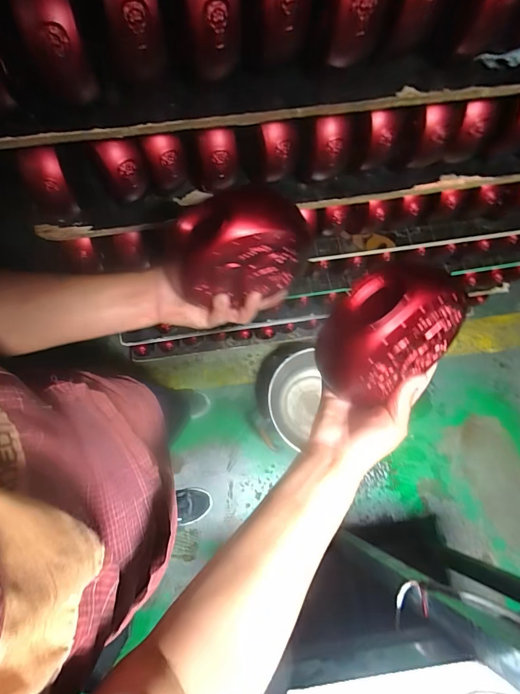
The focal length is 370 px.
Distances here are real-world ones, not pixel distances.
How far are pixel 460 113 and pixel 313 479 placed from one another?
0.557 meters

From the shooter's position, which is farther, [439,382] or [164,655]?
[439,382]

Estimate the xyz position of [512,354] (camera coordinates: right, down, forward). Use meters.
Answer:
(0.911, 0.030, 1.411)

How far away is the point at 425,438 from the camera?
4.275 feet

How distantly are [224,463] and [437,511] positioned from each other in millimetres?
703

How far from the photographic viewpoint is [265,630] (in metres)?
0.281

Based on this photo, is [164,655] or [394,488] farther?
[394,488]

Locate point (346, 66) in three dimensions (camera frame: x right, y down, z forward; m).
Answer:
(0.101, -0.334, 0.447)

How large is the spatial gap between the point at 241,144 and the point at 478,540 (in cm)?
136.1

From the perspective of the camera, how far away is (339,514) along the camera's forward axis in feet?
1.066

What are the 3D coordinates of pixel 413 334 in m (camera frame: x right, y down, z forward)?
(0.122, -0.010, 0.307)

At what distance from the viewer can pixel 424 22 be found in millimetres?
422

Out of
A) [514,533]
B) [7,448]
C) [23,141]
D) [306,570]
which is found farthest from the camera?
[514,533]

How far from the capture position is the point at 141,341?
1.084 m

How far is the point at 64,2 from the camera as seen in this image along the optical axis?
0.347 metres

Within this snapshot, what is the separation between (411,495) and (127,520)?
3.687 ft

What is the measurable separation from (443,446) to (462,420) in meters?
0.110

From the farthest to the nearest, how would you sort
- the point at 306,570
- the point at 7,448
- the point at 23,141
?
the point at 23,141 → the point at 306,570 → the point at 7,448

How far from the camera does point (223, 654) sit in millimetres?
266

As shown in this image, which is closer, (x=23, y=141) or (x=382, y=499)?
(x=23, y=141)

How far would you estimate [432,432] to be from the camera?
1.306 m

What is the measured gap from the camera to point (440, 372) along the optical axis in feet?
4.552

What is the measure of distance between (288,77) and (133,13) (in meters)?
0.200
